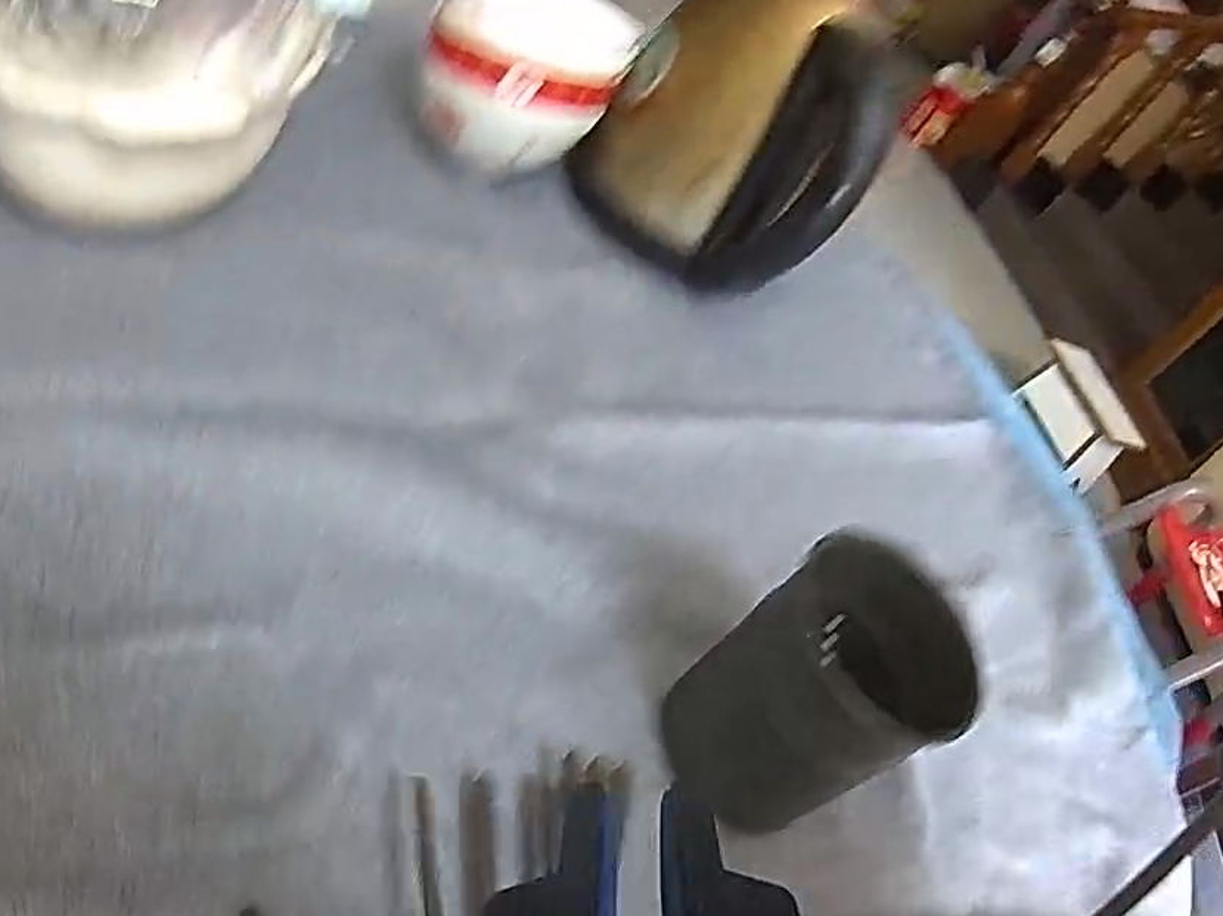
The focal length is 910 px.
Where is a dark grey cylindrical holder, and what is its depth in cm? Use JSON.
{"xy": [825, 711], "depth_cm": 29.6}
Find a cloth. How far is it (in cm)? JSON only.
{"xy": [71, 584], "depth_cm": 27.1}
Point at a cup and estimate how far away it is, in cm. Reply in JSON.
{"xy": [521, 65], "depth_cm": 43.8}
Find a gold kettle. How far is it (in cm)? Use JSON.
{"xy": [742, 139], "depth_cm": 47.5}
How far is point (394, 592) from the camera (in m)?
0.33
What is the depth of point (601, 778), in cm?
32.8
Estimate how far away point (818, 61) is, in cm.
42.9
